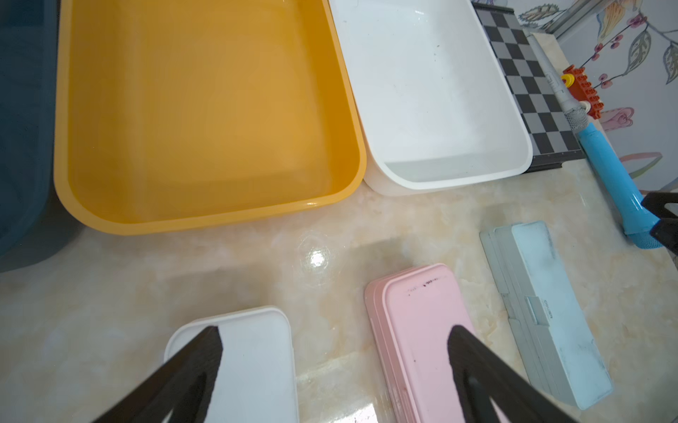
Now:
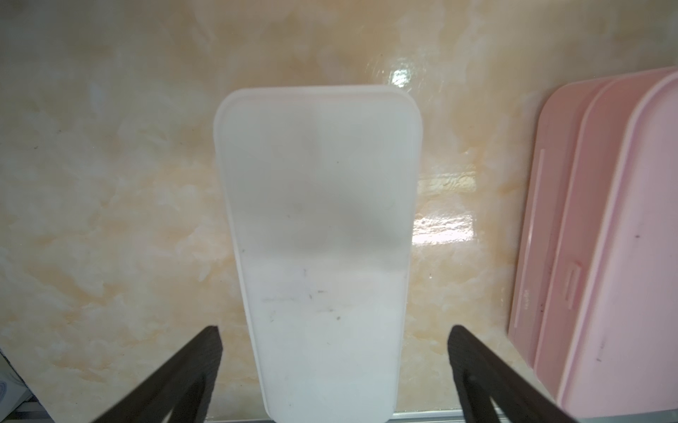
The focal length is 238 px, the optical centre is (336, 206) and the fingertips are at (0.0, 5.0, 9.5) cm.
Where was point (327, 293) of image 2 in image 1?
out of view
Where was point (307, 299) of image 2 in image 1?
out of view
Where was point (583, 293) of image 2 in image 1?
[413, 409]
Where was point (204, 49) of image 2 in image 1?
[157, 295]
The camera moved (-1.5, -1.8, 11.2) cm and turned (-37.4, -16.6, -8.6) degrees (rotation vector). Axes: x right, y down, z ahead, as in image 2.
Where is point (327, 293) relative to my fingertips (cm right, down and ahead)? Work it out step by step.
In image 1: out of view, so can't triangulate
Estimated depth: about 11.8 cm
Right of the camera: about -0.4 cm
Down from the camera: about 4.1 cm
From the fingertips = (right, down, depth) - fingertips = (-0.4, 4.1, 11.8) - (0.0, 5.0, 9.5) = (-0.4, -0.9, 2.3) cm
Would closing now pinch that exact spot? no
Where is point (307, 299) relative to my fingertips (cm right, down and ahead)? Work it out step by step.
In image 1: out of view, so can't triangulate
Estimated depth: about 11.9 cm
Right of the camera: about -1.4 cm
Down from the camera: about 4.4 cm
From the fingertips = (right, down, depth) - fingertips = (-1.4, 4.4, 11.9) - (0.0, 5.0, 9.5) = (-1.4, -0.6, 2.4) cm
Would closing now pinch that exact spot? no
